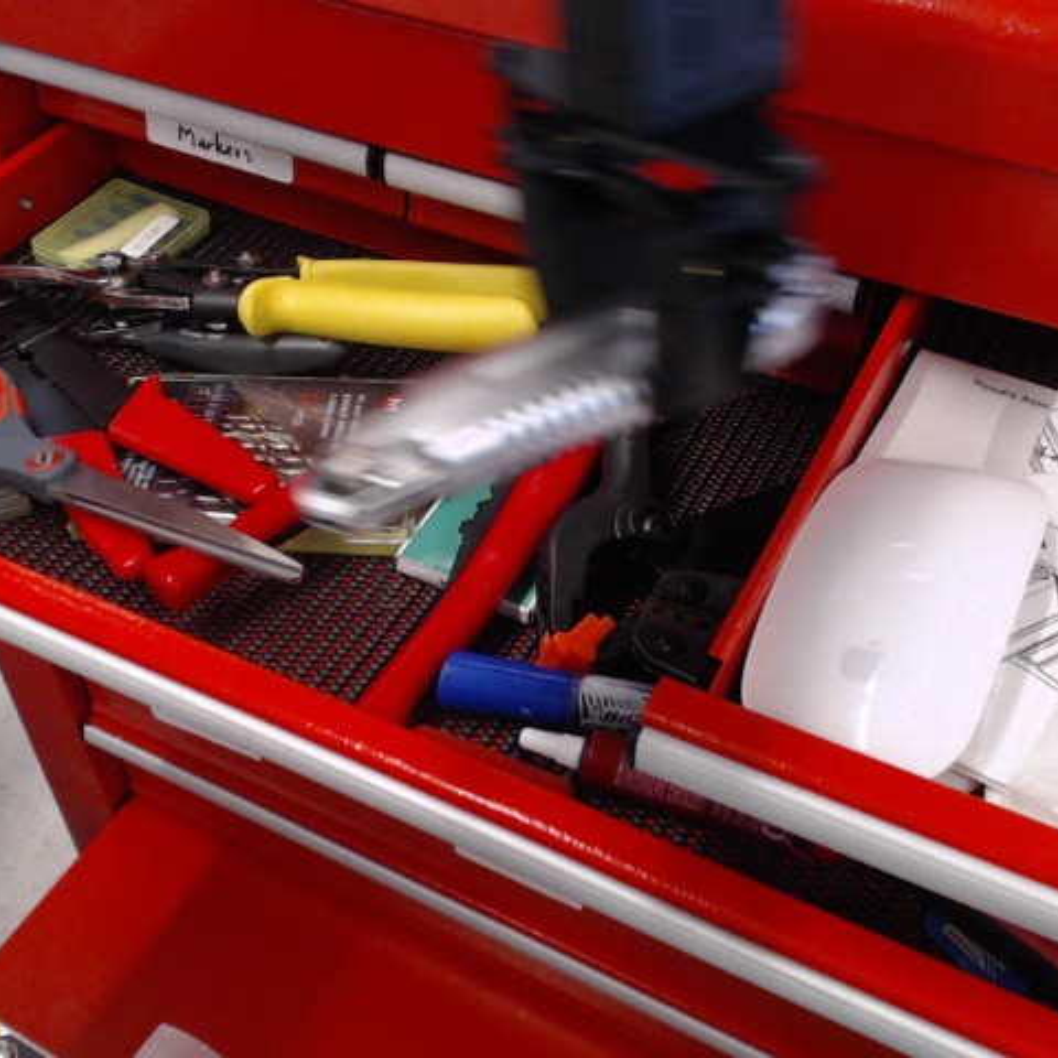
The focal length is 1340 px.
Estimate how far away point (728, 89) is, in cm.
27.1
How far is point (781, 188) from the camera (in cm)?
24.5
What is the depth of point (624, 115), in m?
0.26
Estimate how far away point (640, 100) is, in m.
0.26
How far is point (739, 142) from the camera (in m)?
0.26
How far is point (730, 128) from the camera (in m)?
0.26
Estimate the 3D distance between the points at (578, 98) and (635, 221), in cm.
2.9
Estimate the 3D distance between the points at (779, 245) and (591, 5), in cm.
5.9
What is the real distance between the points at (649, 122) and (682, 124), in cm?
0.8
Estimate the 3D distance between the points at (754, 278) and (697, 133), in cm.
3.1
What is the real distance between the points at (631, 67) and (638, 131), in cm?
1.3
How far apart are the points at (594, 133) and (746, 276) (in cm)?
4.3
